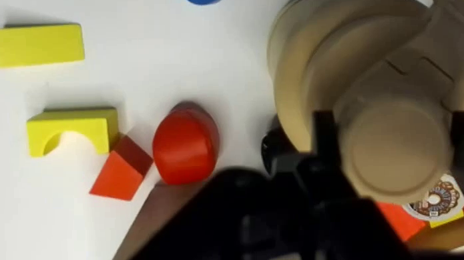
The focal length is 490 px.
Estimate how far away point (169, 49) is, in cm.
40.6
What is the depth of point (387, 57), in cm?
18.5
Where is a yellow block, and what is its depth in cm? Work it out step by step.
Location: (23, 45)
Endpoints: (33, 26), (37, 64)
Size in the image = √((37 − 33)² + (64 − 26)²) = 38 px
Actual size ≈ 3.0 cm
Depth = focal length × actual size / size in the image = 490 × 3.0 / 38 = 38.7 cm
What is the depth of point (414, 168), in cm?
16.7
